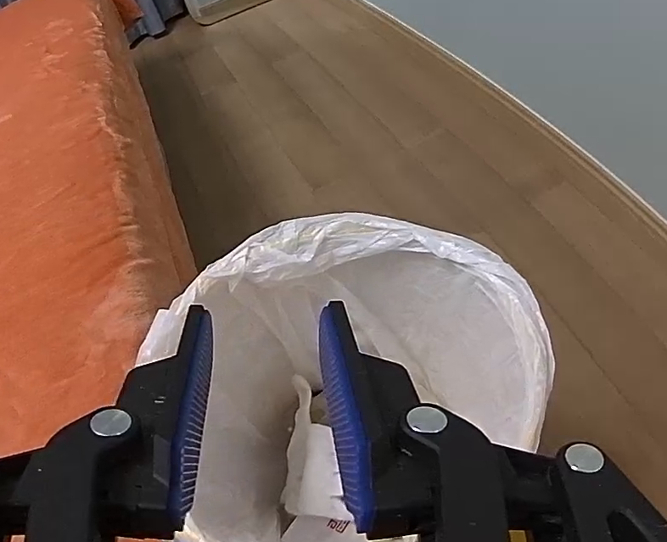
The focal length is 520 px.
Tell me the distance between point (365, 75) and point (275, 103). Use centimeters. about 26.9cm
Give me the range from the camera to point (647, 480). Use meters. about 0.656m
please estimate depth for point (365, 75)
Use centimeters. about 141.4cm
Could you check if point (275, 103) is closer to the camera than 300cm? yes
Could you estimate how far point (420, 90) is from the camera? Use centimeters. about 132.3cm
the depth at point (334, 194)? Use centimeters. about 114.6cm
